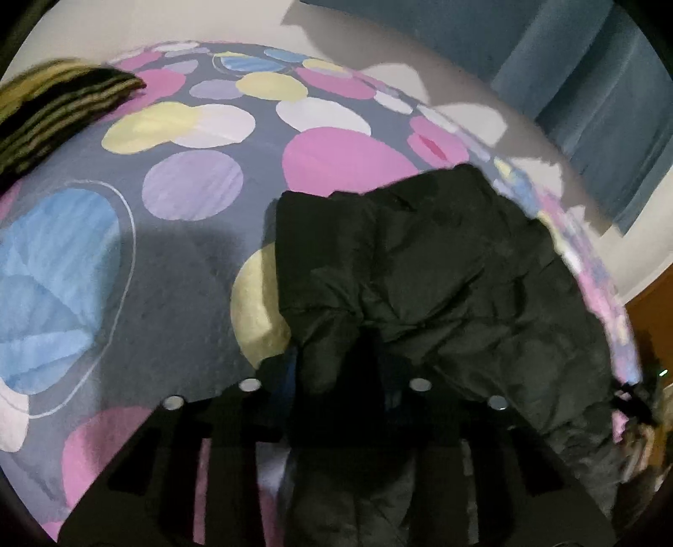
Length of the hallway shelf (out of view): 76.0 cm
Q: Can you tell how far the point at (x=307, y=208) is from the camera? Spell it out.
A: Fifteen centimetres
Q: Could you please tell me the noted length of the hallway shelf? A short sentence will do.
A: The hallway shelf is noted as 76.0 cm long.
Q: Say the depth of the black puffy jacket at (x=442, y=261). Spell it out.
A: Sixteen centimetres
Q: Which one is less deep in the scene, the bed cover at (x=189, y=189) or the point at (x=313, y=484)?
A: The point at (x=313, y=484)
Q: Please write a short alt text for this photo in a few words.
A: Gripper over black garment on dotted bedding
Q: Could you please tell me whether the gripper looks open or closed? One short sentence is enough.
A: The gripper looks open, with a gap between its two jaws.
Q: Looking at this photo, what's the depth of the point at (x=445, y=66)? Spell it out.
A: Forty-five centimetres
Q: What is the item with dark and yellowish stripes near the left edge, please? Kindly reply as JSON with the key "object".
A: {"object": "cushion"}
